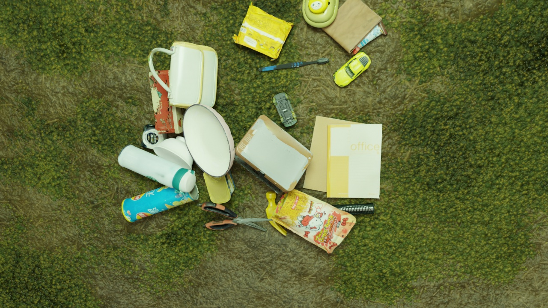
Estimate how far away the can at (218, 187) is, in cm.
108.9
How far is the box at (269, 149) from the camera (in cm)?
101.5
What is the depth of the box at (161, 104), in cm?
105.2
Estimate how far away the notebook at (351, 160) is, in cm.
106.6
